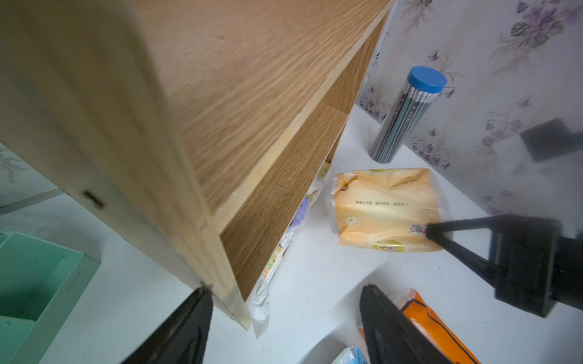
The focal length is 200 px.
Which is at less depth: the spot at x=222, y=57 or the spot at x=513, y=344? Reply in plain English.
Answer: Between the spot at x=222, y=57 and the spot at x=513, y=344, the one that comes first in depth is the spot at x=222, y=57.
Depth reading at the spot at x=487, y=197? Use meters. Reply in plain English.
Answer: The depth at the spot at x=487, y=197 is 0.54 metres.
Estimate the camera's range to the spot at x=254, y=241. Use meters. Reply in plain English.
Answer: Along the camera's viewing axis, the spot at x=254, y=241 is 0.22 metres out.
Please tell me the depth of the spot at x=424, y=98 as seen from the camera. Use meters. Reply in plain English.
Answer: Seen from the camera, the spot at x=424, y=98 lies at a depth of 0.39 metres.
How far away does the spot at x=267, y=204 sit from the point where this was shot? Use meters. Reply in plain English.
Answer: From the look of it, the spot at x=267, y=204 is 0.24 metres from the camera.
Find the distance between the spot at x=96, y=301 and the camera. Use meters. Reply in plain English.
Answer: Relative to the camera, the spot at x=96, y=301 sits at a depth of 0.31 metres.
